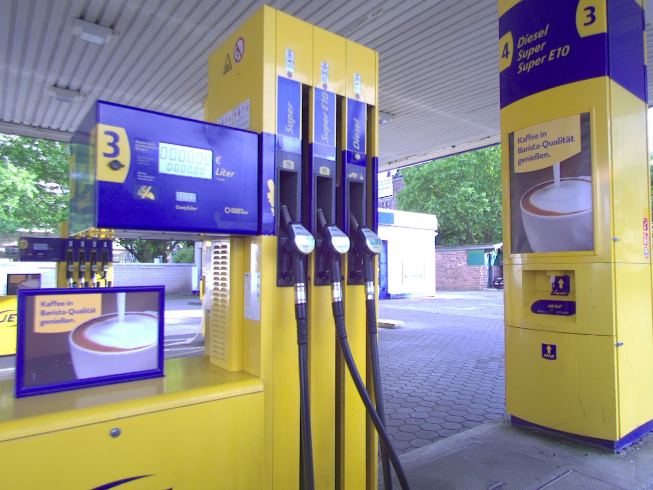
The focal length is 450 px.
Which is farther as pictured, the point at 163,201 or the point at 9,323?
the point at 9,323

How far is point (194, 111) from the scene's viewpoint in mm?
1419

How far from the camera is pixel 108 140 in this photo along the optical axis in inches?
53.7

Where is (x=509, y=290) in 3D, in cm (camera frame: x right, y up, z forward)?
(155, -37, 374)

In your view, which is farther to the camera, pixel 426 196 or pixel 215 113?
pixel 426 196

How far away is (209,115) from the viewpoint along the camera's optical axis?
1350 mm

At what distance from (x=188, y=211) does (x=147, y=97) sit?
0.33 metres

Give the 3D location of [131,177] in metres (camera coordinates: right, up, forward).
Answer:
(-0.58, 0.19, 1.39)

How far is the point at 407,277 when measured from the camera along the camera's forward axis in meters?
24.0

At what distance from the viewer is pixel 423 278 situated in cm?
2482

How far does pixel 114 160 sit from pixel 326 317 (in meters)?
9.33

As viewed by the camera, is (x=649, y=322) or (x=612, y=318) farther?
(x=612, y=318)

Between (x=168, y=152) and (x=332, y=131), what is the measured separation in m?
0.77

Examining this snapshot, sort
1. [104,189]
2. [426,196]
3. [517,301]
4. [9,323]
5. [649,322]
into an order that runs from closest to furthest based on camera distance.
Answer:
[104,189] → [517,301] → [649,322] → [9,323] → [426,196]

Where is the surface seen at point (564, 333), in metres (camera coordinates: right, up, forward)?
(5.69, -2.04, 10.55)

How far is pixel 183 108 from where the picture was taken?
1303mm

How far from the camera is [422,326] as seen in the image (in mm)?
11308

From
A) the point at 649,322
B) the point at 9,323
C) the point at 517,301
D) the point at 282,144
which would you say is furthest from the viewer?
the point at 9,323

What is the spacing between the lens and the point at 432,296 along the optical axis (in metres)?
24.5

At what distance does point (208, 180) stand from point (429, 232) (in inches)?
967

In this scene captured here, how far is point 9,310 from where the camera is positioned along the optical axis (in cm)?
686

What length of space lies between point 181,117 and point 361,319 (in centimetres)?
973

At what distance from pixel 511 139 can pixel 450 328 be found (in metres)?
7.84
